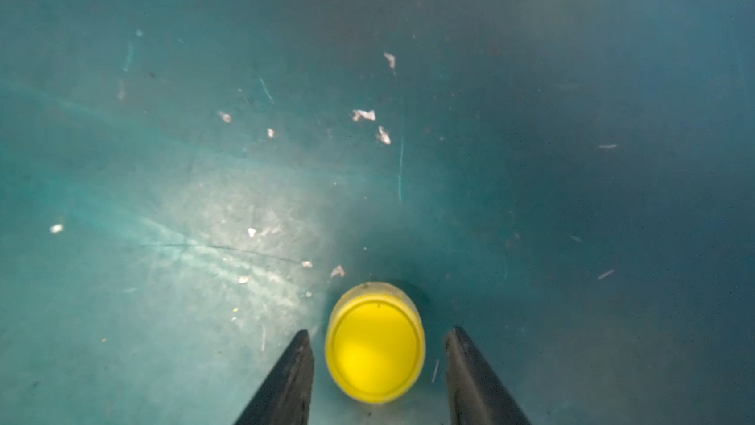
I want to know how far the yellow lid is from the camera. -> 9.5 cm
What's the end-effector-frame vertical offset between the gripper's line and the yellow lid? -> up 0.2 cm
